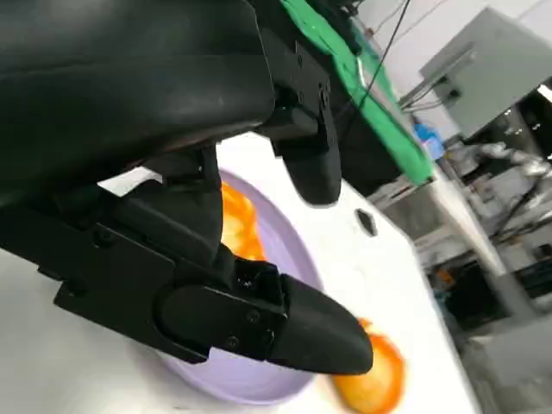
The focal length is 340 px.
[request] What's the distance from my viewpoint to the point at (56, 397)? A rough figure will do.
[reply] 17 centimeters.
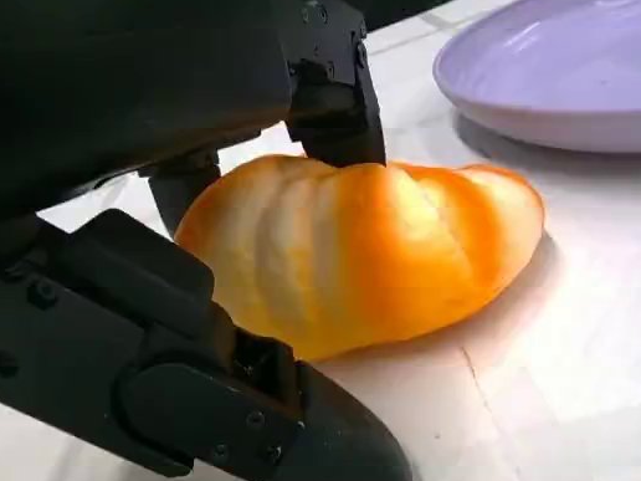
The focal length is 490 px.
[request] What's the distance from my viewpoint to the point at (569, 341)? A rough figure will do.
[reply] 12 centimeters.
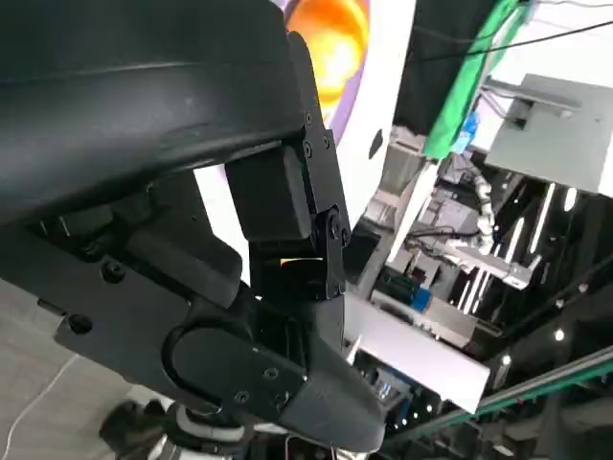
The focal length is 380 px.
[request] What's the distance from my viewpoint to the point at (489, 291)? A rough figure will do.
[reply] 542 centimeters.
